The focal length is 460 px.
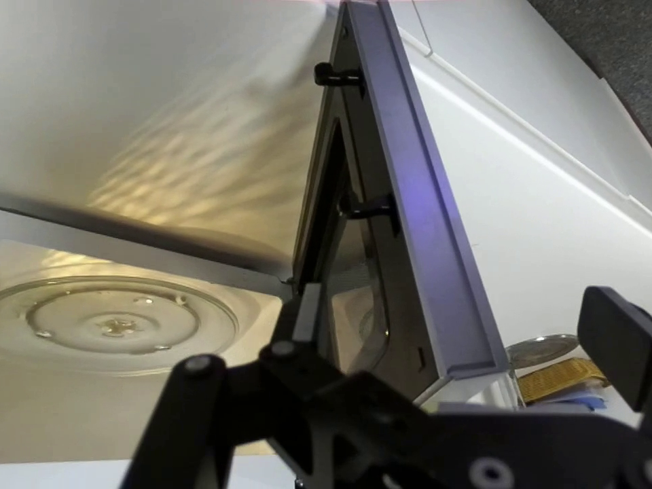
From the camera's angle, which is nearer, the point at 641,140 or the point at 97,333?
the point at 97,333

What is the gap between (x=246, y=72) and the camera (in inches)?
13.61

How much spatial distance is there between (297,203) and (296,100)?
131mm

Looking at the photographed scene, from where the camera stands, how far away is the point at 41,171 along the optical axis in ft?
1.340

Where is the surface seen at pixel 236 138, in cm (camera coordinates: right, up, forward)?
(-7.5, 8.9, 40.0)

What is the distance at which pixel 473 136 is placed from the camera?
429mm

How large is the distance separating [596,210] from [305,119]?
1.342ft

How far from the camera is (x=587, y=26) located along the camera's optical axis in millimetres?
1373

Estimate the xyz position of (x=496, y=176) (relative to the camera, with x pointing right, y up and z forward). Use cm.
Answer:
(18.3, 7.3, 48.6)

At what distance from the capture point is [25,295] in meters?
0.477

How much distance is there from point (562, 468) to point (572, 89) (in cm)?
94.5

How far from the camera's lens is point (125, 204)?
1.491 feet

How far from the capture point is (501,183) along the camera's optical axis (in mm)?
497

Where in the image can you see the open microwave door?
(416, 230)

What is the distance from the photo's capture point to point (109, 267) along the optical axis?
1.521 feet

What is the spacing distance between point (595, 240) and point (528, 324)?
31.3cm

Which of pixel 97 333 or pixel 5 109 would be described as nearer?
pixel 5 109

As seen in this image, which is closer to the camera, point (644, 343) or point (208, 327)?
point (644, 343)
